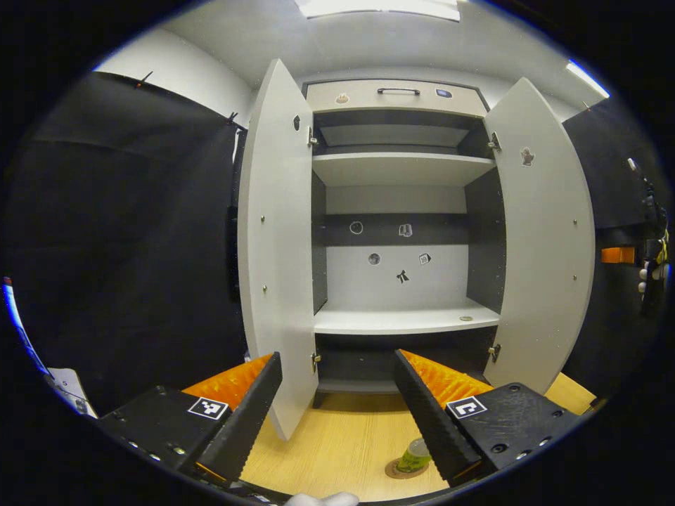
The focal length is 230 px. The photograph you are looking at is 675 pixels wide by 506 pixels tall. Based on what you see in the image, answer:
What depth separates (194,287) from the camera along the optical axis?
776 mm

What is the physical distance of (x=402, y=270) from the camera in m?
0.697

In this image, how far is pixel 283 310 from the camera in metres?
0.318

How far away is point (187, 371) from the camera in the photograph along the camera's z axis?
2.180ft

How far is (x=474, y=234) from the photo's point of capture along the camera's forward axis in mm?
598

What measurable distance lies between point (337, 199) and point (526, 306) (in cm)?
62.7

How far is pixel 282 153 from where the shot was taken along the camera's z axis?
0.305m

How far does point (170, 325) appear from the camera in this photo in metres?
0.648

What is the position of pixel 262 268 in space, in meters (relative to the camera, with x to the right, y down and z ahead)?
(-0.090, 0.021, 0.260)

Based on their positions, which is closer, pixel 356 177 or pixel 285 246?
pixel 285 246

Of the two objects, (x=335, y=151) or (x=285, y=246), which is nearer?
(x=285, y=246)

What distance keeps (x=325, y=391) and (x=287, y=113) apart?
2.251 ft

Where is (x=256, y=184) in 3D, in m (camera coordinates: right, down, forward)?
(-0.095, -0.091, 0.240)

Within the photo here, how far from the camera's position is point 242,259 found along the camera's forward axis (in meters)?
0.230

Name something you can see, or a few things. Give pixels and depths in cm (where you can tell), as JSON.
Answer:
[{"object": "table", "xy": [339, 443]}, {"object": "coaster", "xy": [396, 474]}, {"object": "cabinet", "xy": [403, 211], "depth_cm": 68.0}]

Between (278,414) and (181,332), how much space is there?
2.298 feet

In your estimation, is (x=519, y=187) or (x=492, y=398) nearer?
(x=492, y=398)

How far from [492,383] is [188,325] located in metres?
1.060
